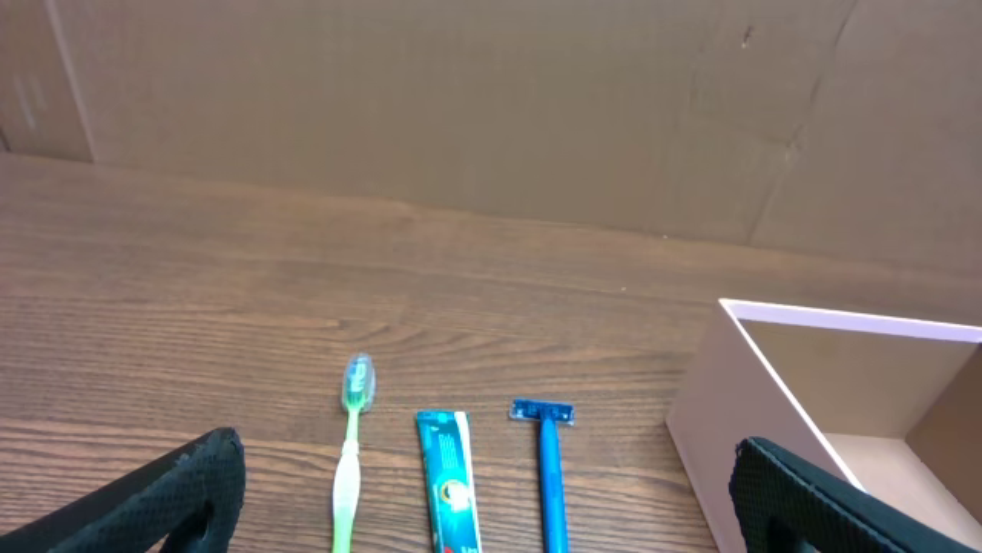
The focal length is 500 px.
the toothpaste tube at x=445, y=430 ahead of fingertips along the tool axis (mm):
159
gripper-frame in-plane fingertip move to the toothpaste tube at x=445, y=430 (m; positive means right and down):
[-0.03, 0.14]
